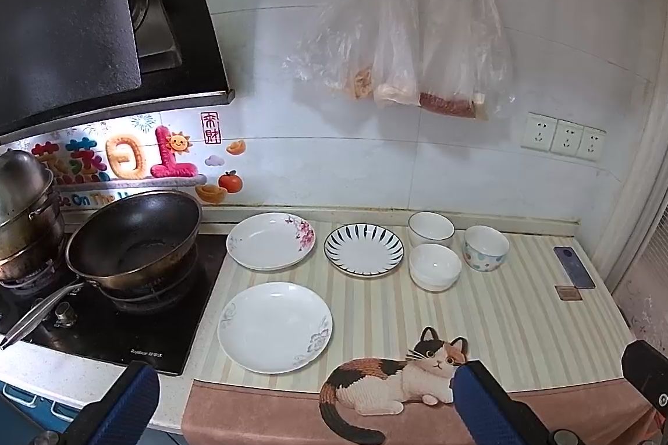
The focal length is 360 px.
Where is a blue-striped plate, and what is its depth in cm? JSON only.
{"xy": [364, 249], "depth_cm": 81.8}
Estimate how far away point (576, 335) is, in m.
0.59
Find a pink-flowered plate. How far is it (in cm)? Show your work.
Pixel: (271, 241)
Edge pixels: (226, 247), (315, 237)
Size in the image = √((315 − 226)² + (247 − 237)²) = 90 px
Actual size ≈ 21.0 cm
Distance from the camera = focal length × actual size ÷ size in the image = 360 × 21.0 ÷ 90 = 84.0 cm
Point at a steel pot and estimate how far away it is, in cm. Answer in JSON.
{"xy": [9, 212], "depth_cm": 58.0}
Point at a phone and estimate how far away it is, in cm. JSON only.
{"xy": [574, 267], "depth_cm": 74.5}
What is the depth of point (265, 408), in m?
0.53
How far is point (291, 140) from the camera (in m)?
0.77
